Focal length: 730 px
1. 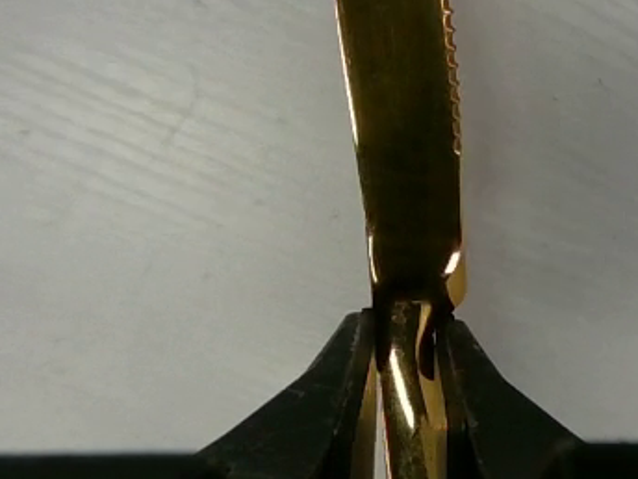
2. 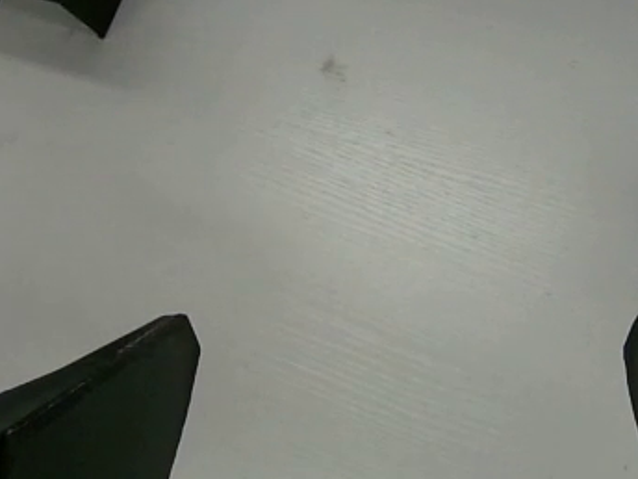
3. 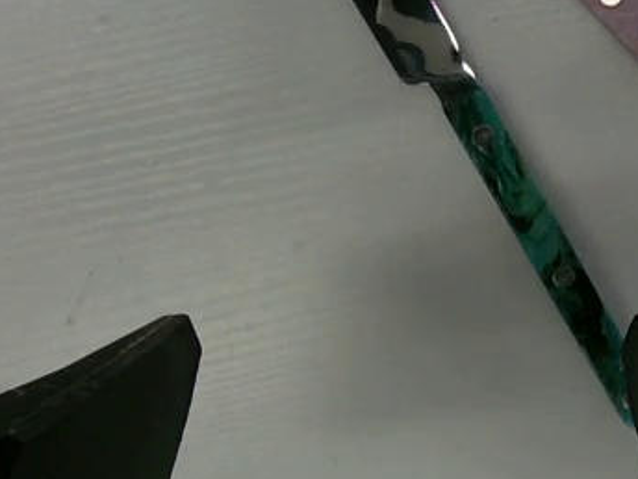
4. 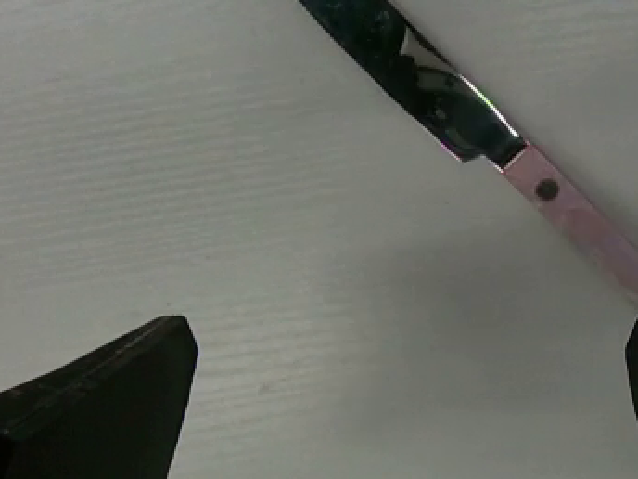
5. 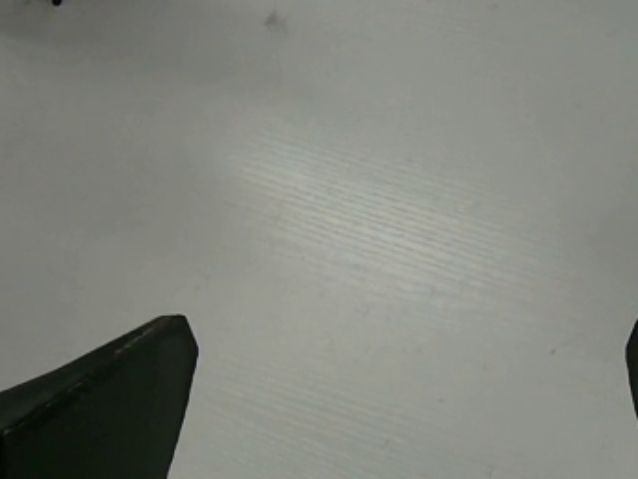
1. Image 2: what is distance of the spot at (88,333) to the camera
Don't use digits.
Forty-five centimetres.
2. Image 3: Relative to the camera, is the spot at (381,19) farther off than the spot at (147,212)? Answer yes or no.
No.
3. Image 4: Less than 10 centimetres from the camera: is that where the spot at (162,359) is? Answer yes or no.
No.
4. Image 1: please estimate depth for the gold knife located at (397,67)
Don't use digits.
Twelve centimetres.
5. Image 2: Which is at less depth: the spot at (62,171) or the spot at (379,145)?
The spot at (379,145).
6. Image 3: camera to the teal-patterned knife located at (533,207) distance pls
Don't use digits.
Nineteen centimetres.
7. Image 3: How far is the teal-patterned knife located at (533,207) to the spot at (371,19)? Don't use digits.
Seven centimetres.
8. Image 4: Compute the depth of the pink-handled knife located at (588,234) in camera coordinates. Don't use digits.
Twenty centimetres.
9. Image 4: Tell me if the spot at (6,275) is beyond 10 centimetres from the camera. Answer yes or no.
Yes.
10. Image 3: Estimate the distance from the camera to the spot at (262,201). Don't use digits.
Twenty-one centimetres.
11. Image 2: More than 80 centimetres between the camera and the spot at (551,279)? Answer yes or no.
No.
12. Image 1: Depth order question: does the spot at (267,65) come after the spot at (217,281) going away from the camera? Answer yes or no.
No.
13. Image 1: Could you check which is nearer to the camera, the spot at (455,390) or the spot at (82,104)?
The spot at (455,390).
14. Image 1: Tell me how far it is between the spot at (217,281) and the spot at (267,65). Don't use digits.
Five centimetres.
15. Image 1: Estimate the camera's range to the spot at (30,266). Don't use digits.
Nineteen centimetres.
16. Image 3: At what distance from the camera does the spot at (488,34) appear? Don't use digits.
Eighteen centimetres.
